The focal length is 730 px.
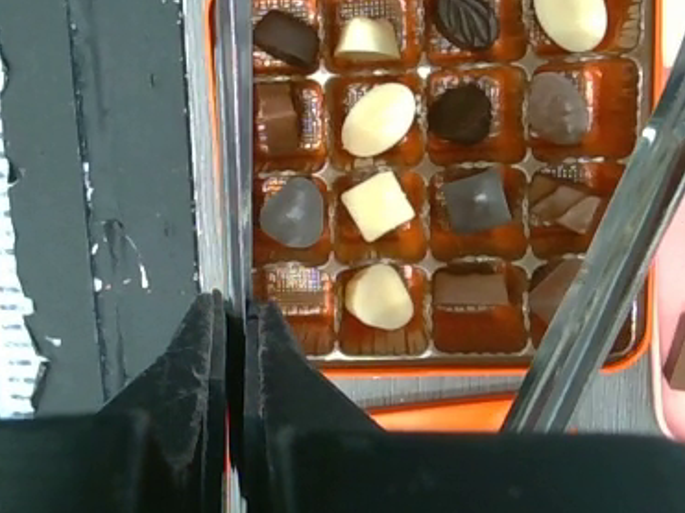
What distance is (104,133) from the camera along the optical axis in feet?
1.21

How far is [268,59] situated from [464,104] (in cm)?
9.3

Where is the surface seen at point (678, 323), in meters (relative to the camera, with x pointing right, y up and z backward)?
(0.163, -0.032, -0.376)

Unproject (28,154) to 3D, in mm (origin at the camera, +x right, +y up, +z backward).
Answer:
(-169, 55, -371)

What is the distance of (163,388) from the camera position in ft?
0.30

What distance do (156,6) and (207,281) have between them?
0.478 feet

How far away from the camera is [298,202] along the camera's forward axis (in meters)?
0.35

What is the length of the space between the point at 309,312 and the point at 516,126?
0.440 feet

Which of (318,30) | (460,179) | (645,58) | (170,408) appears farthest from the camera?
(460,179)

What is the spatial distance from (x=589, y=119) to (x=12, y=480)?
1.117ft

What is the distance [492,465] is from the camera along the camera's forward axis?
3.4 cm

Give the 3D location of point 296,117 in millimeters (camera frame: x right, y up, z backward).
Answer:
(-22, 64, -330)

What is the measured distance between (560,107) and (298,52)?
0.396 ft

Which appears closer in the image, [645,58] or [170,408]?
[170,408]

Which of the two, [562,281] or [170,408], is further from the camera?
[562,281]

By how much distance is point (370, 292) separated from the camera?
1.180 feet

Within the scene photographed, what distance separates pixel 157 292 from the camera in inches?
15.36

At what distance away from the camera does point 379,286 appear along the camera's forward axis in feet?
1.18

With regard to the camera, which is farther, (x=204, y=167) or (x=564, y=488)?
(x=204, y=167)

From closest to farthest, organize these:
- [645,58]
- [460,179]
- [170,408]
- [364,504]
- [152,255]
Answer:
[364,504]
[170,408]
[645,58]
[460,179]
[152,255]

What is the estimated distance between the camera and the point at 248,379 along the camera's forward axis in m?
0.10

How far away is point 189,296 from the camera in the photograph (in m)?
0.39

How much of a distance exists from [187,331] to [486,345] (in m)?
0.25
